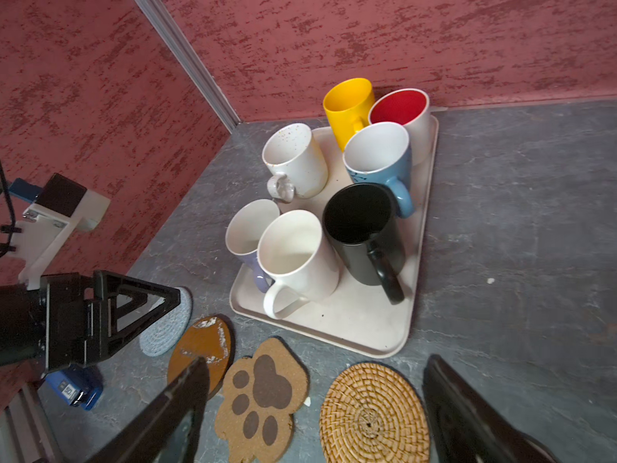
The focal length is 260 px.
Q: Looking at this frame, how far are the fingertips from the brown paw-shaped coaster @ (267, 383)?
1: 18 in
2: 11 in
3: 32 in
A: 2
Q: Tell me whether the tan rattan round @ (372, 413) is left or right of the end effector.
1: left
2: right
A: 2
Q: With a tolerance of 2 in, is the gripper pointed at the black mug @ (359, 216)?
1: No
2: Yes
A: 1
Q: Where is the tan rattan round @ (372, 413) vertically relative to where my hand is pointing, in the wrist camera image?
1: 7 in up
2: 7 in down
A: 2
Q: What is the forward (approach-axis) distance from the jaw tips to the black mug @ (359, 216)?
1: 6 in
2: 4 in
3: 16 in
4: 10 in
A: 4
